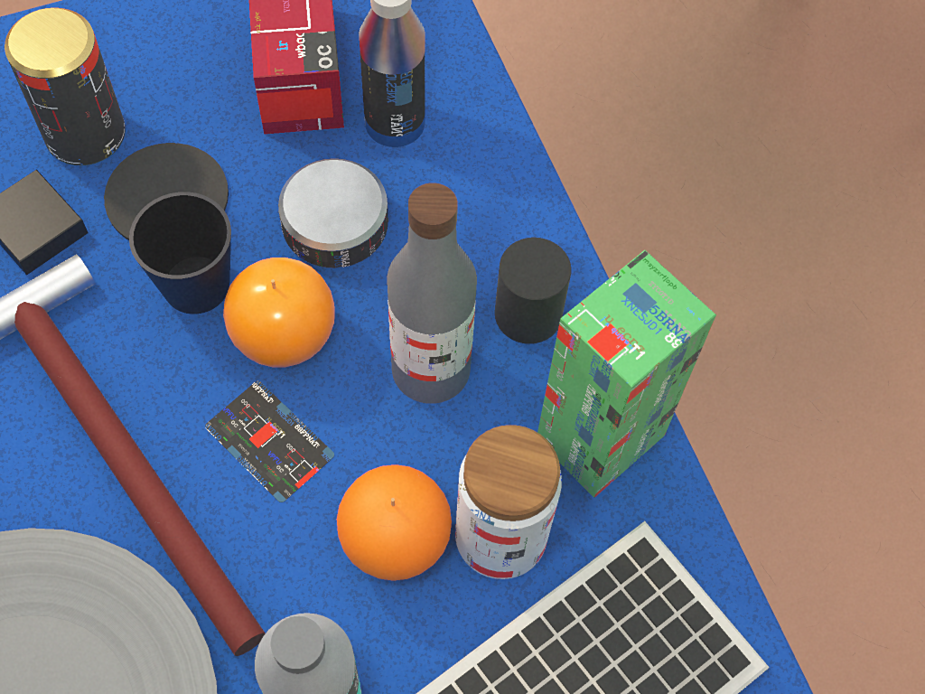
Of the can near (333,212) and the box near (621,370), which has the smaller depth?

the box

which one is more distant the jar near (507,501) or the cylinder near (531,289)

the cylinder

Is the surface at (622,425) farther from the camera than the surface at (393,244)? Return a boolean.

false

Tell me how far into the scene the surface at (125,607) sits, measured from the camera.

0.90 metres

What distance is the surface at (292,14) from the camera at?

1.05 metres

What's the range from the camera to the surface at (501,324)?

1.01 metres

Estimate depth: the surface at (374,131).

1.08 metres

